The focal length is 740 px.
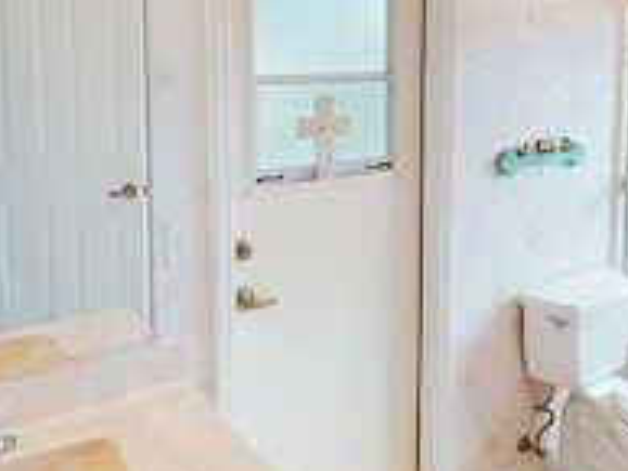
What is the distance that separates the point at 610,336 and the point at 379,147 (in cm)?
103

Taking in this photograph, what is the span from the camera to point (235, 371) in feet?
6.69

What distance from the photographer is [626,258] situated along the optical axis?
2765 millimetres

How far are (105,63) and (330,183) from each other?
31.1 inches

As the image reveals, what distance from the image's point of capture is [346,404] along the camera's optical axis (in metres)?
2.33

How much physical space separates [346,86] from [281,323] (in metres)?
0.70

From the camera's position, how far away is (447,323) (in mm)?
2347

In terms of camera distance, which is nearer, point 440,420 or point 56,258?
point 56,258

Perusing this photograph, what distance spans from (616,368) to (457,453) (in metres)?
0.61

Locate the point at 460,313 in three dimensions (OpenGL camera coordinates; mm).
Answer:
(465, -221, -2370)

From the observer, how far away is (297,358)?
2201 millimetres

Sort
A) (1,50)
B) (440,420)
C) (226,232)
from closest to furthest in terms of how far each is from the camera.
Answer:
1. (1,50)
2. (226,232)
3. (440,420)

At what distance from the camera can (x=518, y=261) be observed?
8.15 ft

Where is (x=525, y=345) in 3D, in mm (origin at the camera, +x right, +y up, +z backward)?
(717, -345, -2555)

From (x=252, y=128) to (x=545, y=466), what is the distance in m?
1.67

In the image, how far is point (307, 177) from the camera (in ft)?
6.85

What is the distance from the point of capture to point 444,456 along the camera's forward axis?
2.47 meters

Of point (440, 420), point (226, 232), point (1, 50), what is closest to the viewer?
point (1, 50)

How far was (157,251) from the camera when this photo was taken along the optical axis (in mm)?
1720

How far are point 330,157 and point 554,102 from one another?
0.85 metres

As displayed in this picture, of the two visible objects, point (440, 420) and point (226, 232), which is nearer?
point (226, 232)

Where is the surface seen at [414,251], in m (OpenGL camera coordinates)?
(0.32, -0.03, -2.34)
